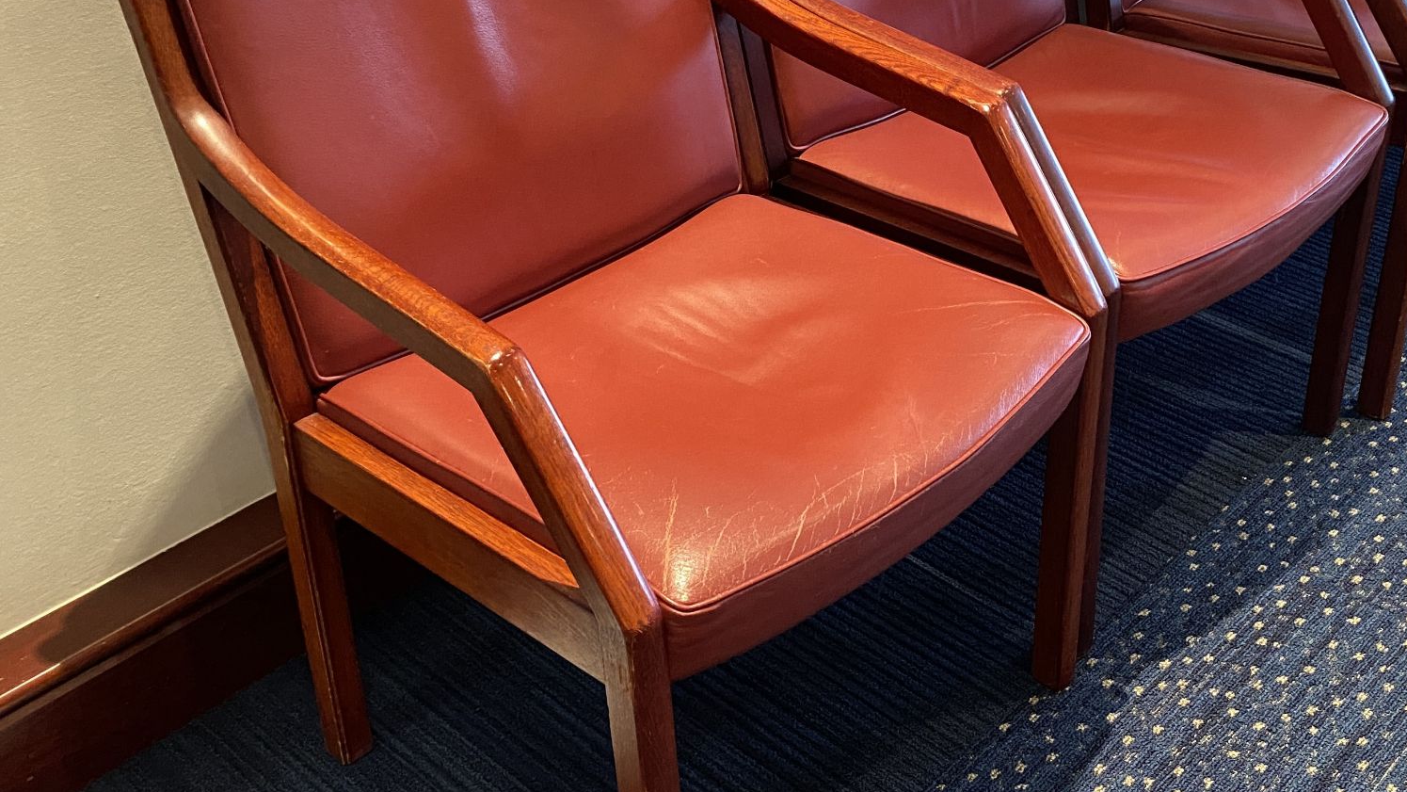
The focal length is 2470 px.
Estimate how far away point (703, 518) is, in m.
1.748
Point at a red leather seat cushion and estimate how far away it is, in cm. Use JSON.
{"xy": [754, 407], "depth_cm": 185.9}
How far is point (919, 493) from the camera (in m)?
1.813
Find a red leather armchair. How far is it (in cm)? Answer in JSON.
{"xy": [579, 241], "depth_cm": 205.0}
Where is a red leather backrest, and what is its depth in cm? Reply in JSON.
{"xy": [451, 11], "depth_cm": 193.5}
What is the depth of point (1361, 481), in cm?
248.9
